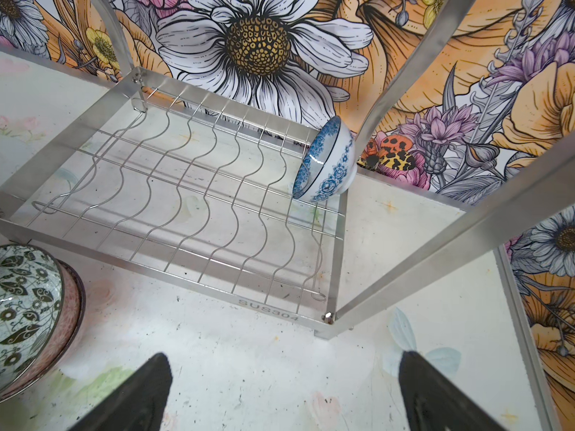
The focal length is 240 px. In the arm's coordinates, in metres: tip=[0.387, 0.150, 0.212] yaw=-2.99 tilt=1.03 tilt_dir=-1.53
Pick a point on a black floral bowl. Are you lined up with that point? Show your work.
Black floral bowl: pixel (3, 318)
Going straight down, the gripper lands at: (248, 381)
Gap right in the picture ≈ -0.241 m
Gap up in the picture ≈ 0.050 m
Picture right, in the arm's axes = (cos(yaw), sin(yaw)) = (cos(-2.99), sin(-2.99)) = (-0.989, -0.151)
Picture up, in the arm's axes = (-sin(yaw), cos(yaw)) = (0.151, -0.989)
Move = gap right × picture right + gap up × picture up = -0.241 × (-0.989, -0.151) + 0.050 × (0.151, -0.989) = (0.246, -0.013) m
Target = tip + move = (0.387, 0.150) + (0.246, -0.013) = (0.633, 0.137) m
Length of the move = √(0.246² + (-0.013)²) = 0.246 m
Lined up (within 0.02 m)? 0.246 ≥ 0.02, so no
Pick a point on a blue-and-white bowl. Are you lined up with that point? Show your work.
Blue-and-white bowl: pixel (326, 172)
Going straight down, the gripper lands at: (248, 381)
Gap right in the picture ≈ 0.071 m
Gap up in the picture ≈ 0.198 m
Picture right, in the arm's axes = (cos(yaw), sin(yaw)) = (cos(-2.99), sin(-2.99)) = (-0.989, -0.151)
Picture up, in the arm's axes = (-sin(yaw), cos(yaw)) = (0.151, -0.989)
Move = gap right × picture right + gap up × picture up = 0.071 × (-0.989, -0.151) + 0.198 × (0.151, -0.989) = (-0.040, -0.207) m
Target = tip + move = (0.387, 0.150) + (-0.040, -0.207) = (0.347, -0.057) m
Length of the move = √((-0.040)² + (-0.207)²) = 0.211 m
Lined up (within 0.02 m)? 0.211 ≥ 0.02, so no
